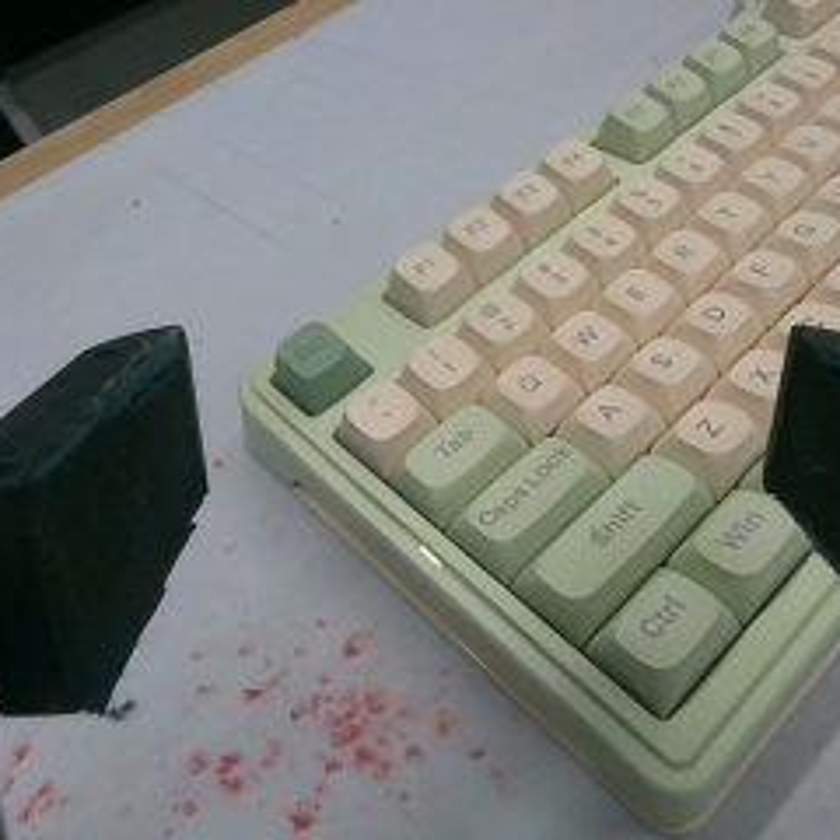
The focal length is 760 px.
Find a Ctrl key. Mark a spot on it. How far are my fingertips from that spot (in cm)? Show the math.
Where the fingertips would meet: at (482, 388), depth ≈ 10.8 cm
Ctrl key: at (656, 649), depth ≈ 13.0 cm
Forward = object depth − fingertip depth = 13.0 − 10.8 = 2.2 cm
Right of the fingertips ≈ 3.1 cm
Down from the fingertips ≈ 4.4 cm
Total distance = √(forward² + right² + down²) = √(2.2² + 3.1² + 4.4²) = 5.8 cm
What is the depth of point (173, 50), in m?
1.569
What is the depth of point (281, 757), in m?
0.159
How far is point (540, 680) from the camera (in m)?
0.138
